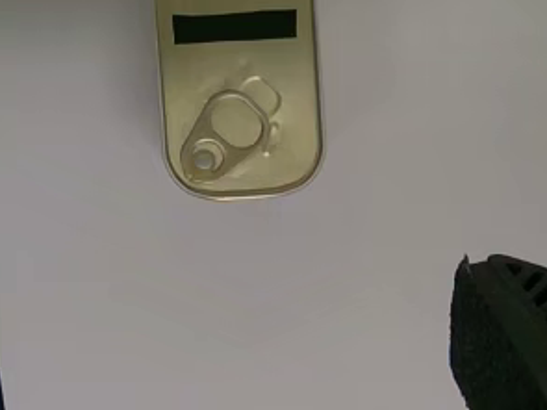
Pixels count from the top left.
1. Give me the range from the camera to the SPAM tin seen at (238, 121). Use m. Answer in a sentence.
The SPAM tin seen at (238, 121) is at a depth of 0.254 meters.
2. Length of the straight line joining the SPAM tin seen at (238, 121) and point (449, 282)? Use m. Answer in a sentence.
The estimated distance from point (449, 282) to the SPAM tin seen at (238, 121) is 0.125 meters.
3. How far is point (147, 193) to point (125, 310)? Use m. Answer in a sentence.
Going straight from point (147, 193) to point (125, 310) covers 0.048 meters.
4. Is point (125, 310) or is point (177, 0) the farther one from the camera? Answer in a sentence.
In this photo, of point (125, 310) and point (177, 0), the more distant one is point (125, 310).
5. What depth would a depth sensor at the camera report for point (449, 282)? Use m. Answer in a sentence.
Point (449, 282) has a depth from the camera of 0.316 meters.
6. How far does point (249, 216) lie from the point of view of this shot? Use m. Answer in a sentence.
In this image, the depth of point (249, 216) is roughly 0.301 meters.
